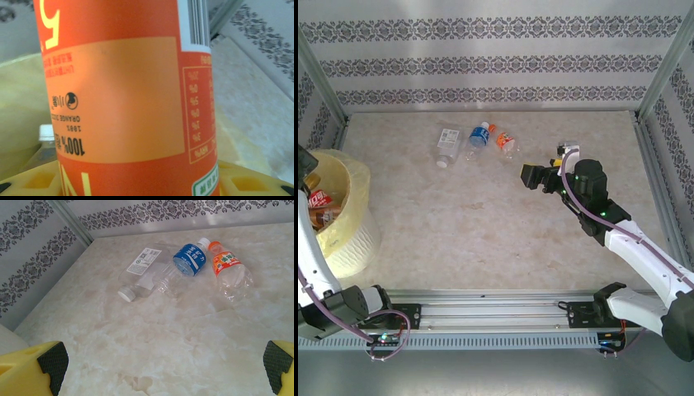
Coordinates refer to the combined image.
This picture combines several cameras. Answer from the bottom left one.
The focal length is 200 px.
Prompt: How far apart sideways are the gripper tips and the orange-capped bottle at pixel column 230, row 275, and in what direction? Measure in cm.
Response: About 11.7 cm to the right.

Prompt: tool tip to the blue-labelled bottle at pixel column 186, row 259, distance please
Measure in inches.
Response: The gap is 13.7 in.

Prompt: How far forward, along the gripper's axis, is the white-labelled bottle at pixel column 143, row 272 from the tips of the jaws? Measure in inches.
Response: About 14.1 in along the axis.

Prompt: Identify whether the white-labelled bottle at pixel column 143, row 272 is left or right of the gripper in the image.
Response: From what I can see, left.

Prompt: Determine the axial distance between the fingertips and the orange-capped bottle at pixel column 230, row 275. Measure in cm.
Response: 25.5 cm ahead.

